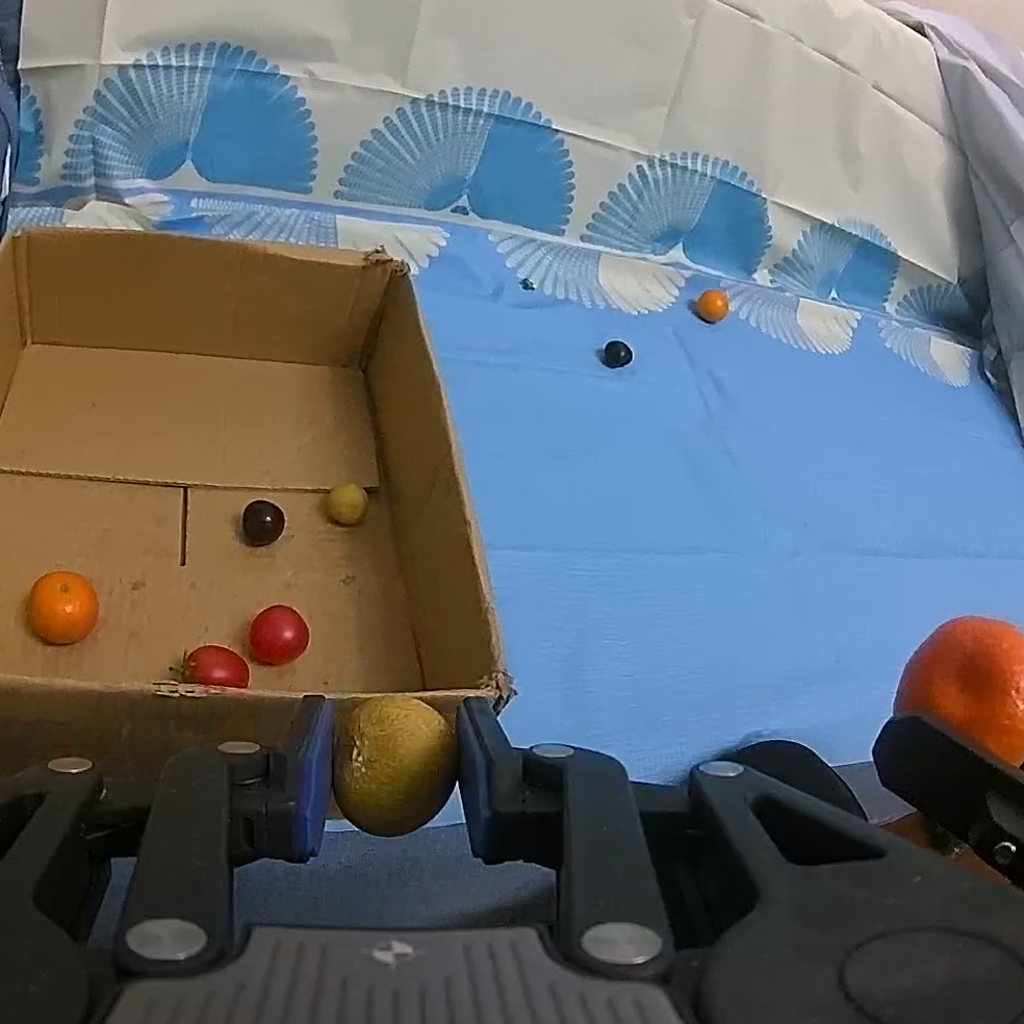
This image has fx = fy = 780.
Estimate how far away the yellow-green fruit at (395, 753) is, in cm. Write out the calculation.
True size ≈ 2.5 cm
Endpoints: (395, 696), (395, 836)
Apparent size = 836 − 696 = 140 px
Depth = focal length × true size ÷ apparent size = 780 × 2.5 ÷ 140 = 13.9 cm
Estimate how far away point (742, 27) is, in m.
0.699
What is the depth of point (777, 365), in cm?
79.5
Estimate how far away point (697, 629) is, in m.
0.526
